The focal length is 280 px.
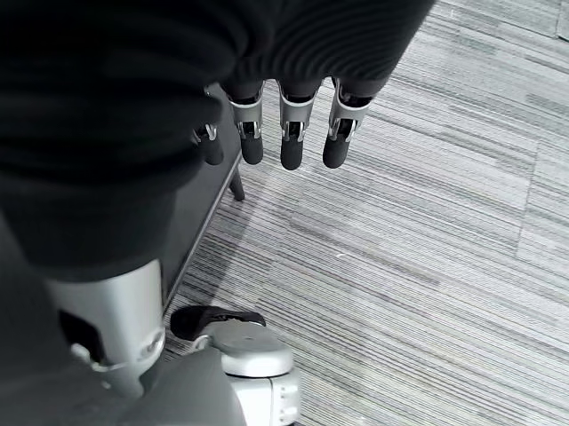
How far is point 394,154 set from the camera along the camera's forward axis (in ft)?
2.081

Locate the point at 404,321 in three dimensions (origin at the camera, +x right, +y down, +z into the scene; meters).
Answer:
(0.258, 0.186, 0.547)

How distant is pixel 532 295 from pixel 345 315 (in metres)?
0.370

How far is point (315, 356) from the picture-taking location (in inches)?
21.14

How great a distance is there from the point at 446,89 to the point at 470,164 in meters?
0.198

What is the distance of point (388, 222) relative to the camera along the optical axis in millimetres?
596

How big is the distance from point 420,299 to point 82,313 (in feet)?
1.993

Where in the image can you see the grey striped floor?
(427, 249)

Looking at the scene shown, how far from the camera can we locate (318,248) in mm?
587

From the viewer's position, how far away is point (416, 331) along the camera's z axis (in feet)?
1.778

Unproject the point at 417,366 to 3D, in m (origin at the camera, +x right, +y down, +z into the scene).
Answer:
(0.273, 0.264, 0.527)

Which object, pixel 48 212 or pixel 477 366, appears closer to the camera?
pixel 48 212

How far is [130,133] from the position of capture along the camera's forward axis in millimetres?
49

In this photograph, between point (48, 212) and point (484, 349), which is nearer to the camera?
point (48, 212)

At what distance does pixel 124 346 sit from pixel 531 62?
101.3 cm

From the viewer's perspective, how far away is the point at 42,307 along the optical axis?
15.2 centimetres

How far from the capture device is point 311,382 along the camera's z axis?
52.7 centimetres

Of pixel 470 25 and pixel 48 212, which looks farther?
pixel 470 25
